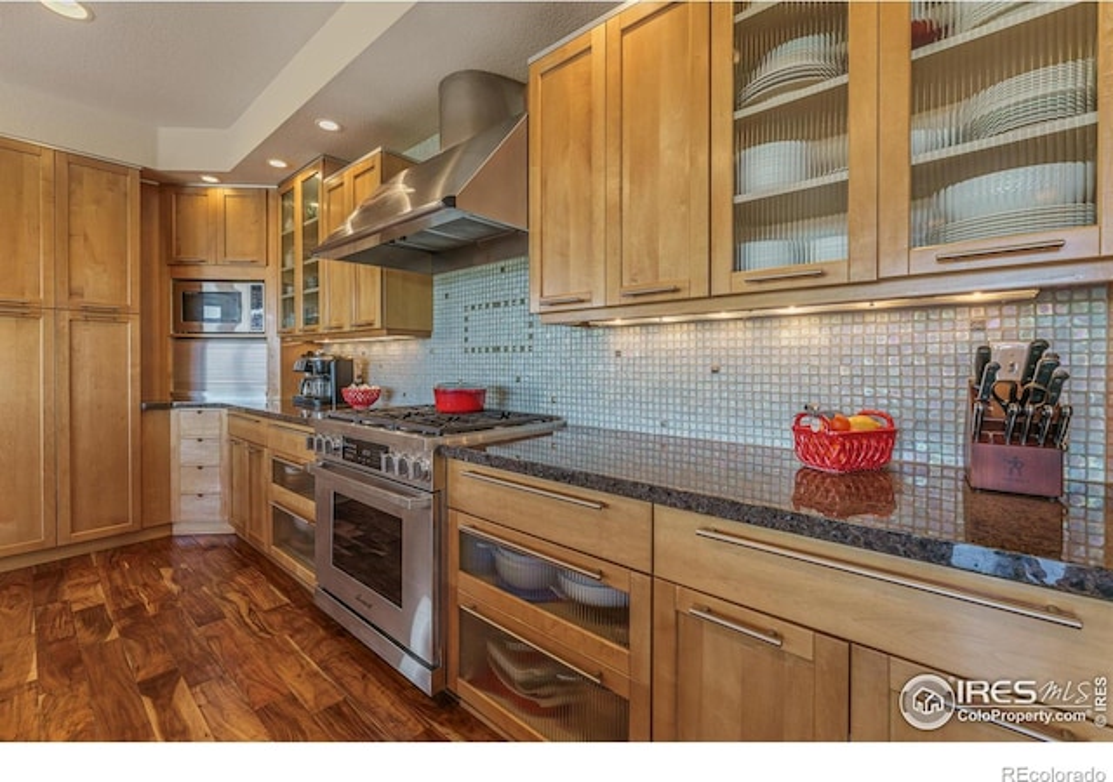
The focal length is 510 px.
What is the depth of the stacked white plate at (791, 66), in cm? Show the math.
Endpoints: (739, 92), (846, 56)
Physical span: about 30.0 cm
Span in the image = sqrt((846 - 739)^2 + (92 - 56)^2) = 113 px
Depth = focal length * physical span / span in the image = 510 * 30.0 / 113 = 135.4 cm
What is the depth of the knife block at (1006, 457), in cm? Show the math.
Endpoints: (971, 390), (971, 488)
Physical span: about 20.4 cm
Span in the image = 488 - 390 = 98 px
Depth = focal length * physical span / span in the image = 510 * 20.4 / 98 = 106.2 cm
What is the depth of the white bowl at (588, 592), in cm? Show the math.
Endpoints: (557, 579), (627, 604)
Physical span: about 19.5 cm
Span in the image = sqrt((627 - 557)^2 + (604 - 579)^2) = 74 px
Depth = focal length * physical span / span in the image = 510 * 19.5 / 74 = 134.4 cm
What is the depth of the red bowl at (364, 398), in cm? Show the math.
Endpoints: (342, 395), (382, 394)
Physical span: about 23.2 cm
Span in the image = sqrt((382 - 342)^2 + (395 - 394)^2) = 40 px
Depth = focal length * physical span / span in the image = 510 * 23.2 / 40 = 295.8 cm
